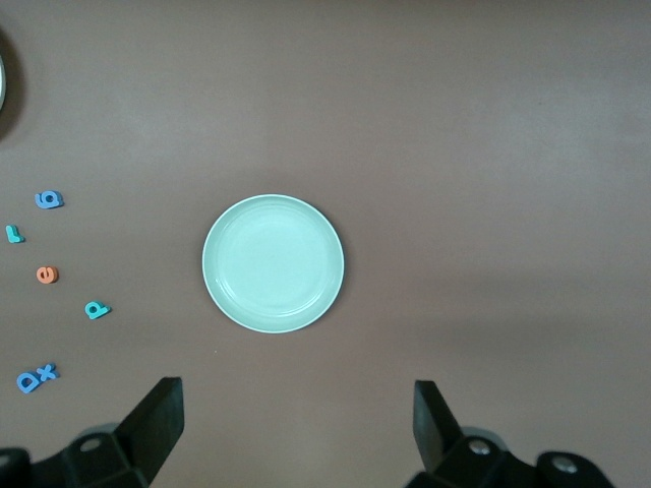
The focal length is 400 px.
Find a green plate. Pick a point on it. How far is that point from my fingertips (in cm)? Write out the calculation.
Where the fingertips would meet: pixel (302, 388), depth ~ 16.4 cm
Green plate: pixel (272, 248), depth ~ 56.9 cm
Forward = object depth - fingertip depth = 56.9 - 16.4 = 40.5 cm
Right of the fingertips ~ -7.0 cm
Down from the fingertips ~ -5.5 cm
Total distance = sqrt(forward**2 + right**2 + down**2) = sqrt(40.5**2 + (-7.0)**2 + (-5.5)**2) = 41.5 cm
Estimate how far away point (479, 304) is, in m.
0.580
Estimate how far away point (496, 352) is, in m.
0.589
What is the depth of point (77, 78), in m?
0.543
